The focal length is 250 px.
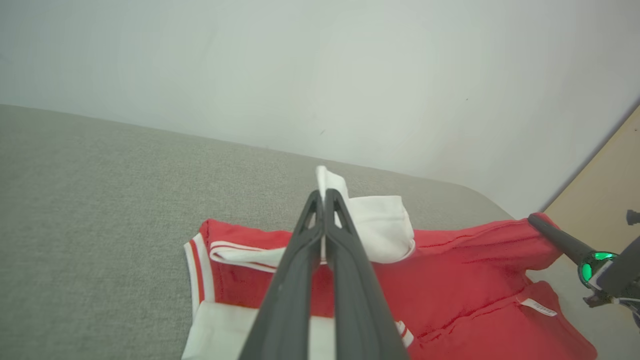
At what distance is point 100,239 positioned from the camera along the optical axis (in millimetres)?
179

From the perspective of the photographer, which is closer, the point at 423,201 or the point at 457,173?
the point at 423,201

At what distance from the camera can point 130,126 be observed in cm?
33.8

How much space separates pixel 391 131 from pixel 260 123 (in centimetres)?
35.1

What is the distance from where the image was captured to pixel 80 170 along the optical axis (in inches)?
8.97

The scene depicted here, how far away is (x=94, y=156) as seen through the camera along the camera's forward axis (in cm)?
25.2

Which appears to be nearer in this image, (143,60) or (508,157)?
(143,60)

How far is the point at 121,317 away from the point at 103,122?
11.89 inches

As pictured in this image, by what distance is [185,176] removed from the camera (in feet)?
0.893

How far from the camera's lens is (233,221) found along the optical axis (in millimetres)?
239

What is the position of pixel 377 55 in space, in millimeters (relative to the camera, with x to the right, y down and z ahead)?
(125, -306, 540)

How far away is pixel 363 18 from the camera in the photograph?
19.29 inches

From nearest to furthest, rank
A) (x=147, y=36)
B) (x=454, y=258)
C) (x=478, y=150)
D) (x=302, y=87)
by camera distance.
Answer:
1. (x=454, y=258)
2. (x=147, y=36)
3. (x=302, y=87)
4. (x=478, y=150)

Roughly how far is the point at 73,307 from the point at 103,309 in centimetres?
1.7

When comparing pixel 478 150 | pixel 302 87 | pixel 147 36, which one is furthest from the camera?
pixel 478 150

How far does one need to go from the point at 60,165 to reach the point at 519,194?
4.559 feet

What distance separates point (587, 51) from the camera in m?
0.716

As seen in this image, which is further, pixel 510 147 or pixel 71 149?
pixel 510 147

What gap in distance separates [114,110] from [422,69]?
678mm

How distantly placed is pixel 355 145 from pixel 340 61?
21.4 cm

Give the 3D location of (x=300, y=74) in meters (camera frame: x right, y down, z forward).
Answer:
(-0.046, -0.250, 0.517)

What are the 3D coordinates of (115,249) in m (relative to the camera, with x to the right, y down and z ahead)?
(-0.156, 0.044, 0.177)

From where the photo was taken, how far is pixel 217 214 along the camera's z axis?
0.240 metres
